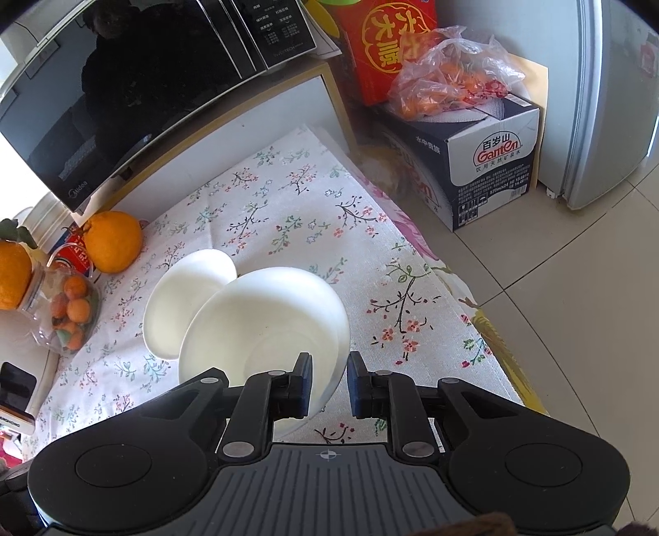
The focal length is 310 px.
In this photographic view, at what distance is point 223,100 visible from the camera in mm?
430

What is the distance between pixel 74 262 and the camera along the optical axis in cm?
39.0

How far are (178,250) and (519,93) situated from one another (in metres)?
0.717

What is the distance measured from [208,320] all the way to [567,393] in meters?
0.567

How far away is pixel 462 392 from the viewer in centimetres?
8.1

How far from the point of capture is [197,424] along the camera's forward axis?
0.066m

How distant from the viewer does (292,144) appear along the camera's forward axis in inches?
16.56

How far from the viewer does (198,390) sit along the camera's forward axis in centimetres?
8.3

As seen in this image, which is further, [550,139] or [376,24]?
[550,139]

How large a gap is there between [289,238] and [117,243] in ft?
0.906

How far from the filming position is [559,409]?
1.287 ft

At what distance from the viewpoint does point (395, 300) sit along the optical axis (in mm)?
243

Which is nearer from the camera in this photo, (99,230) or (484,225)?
(99,230)

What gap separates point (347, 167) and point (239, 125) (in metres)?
0.215

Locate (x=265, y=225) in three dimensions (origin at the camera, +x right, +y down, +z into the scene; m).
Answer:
(-0.075, -0.070, 0.349)

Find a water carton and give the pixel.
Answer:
(474, 165)

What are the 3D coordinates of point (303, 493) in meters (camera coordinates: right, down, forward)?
(-0.005, 0.037, 0.046)
